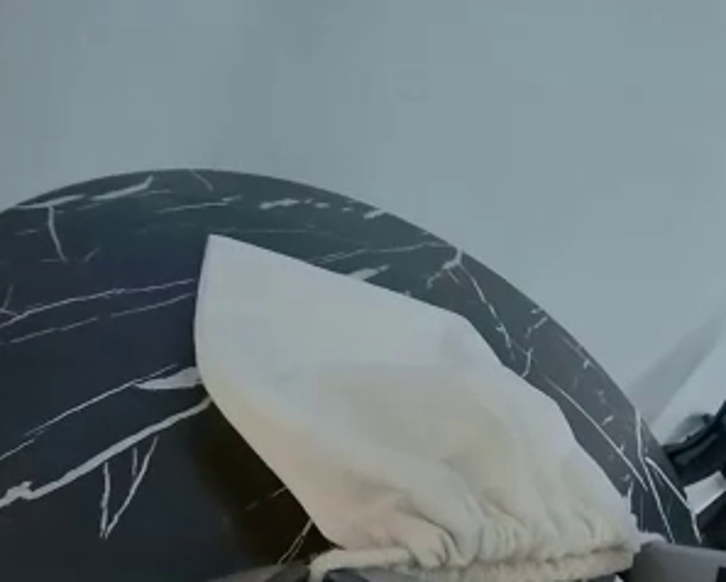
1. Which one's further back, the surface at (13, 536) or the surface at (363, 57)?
The surface at (363, 57)
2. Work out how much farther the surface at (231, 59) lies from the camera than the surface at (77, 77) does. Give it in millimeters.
415 mm
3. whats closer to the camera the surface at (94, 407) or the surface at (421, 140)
The surface at (94, 407)
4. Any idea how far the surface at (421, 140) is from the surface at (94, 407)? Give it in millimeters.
869 mm
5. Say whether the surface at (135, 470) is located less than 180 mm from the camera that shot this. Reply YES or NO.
YES
